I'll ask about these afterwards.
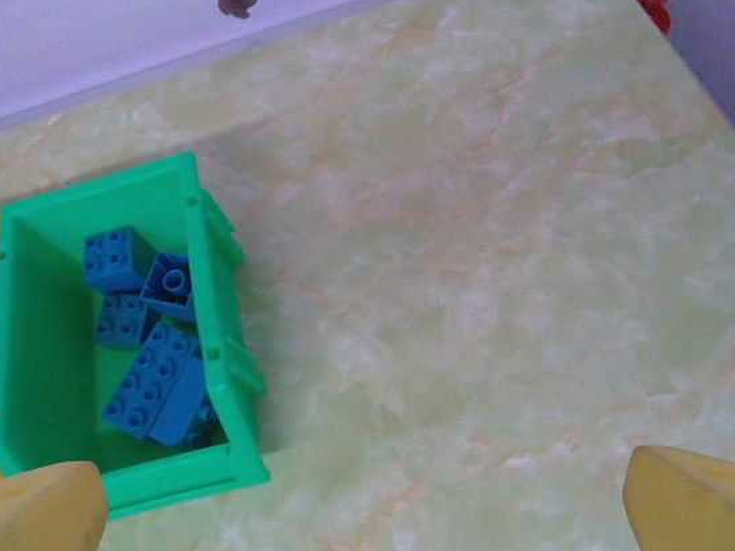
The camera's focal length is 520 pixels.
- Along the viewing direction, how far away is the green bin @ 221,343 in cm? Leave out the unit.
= 24.6
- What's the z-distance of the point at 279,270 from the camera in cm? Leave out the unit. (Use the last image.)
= 34.6
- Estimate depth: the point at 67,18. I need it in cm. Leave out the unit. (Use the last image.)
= 40.0
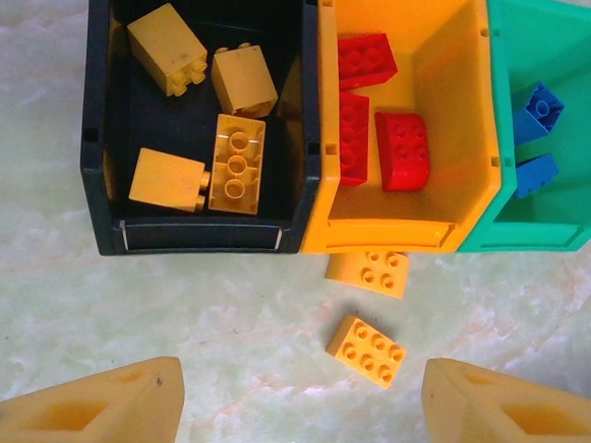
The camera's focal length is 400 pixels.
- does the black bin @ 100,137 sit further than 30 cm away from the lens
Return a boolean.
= false
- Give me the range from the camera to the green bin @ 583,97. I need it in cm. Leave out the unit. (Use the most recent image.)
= 31.7
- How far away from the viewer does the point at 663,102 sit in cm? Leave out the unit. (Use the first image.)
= 36.0
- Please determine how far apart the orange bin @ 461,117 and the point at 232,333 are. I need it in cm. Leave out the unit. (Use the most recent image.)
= 21.9
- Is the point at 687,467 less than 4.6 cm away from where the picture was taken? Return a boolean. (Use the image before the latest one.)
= false
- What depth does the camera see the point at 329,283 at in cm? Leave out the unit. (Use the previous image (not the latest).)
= 33.7
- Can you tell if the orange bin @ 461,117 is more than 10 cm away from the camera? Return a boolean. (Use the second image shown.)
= true
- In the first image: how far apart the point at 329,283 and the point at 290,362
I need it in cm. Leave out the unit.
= 5.6
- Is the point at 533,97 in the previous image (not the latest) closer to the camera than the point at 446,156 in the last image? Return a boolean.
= false
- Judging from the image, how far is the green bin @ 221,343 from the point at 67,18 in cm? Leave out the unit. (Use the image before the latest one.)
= 32.7
